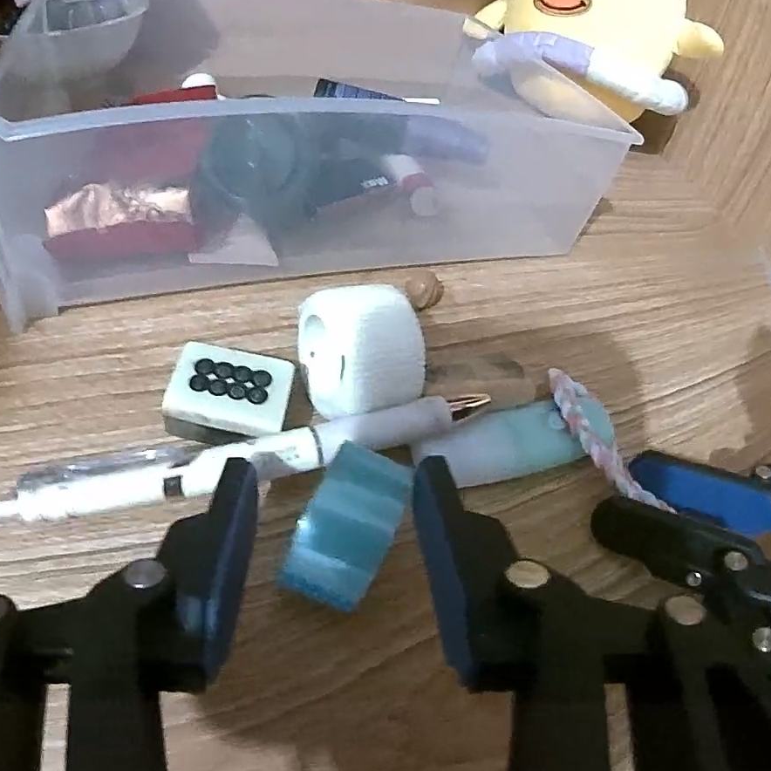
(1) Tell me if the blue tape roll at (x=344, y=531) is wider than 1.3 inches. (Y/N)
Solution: N
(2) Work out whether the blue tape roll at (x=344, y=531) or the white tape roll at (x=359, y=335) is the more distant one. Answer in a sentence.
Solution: Ranking the blue tape roll at (x=344, y=531) and the white tape roll at (x=359, y=335) by depth, the farther comes out as the white tape roll.
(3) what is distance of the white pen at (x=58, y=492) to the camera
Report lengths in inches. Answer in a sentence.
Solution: The depth of the white pen at (x=58, y=492) is 4.8 inches.
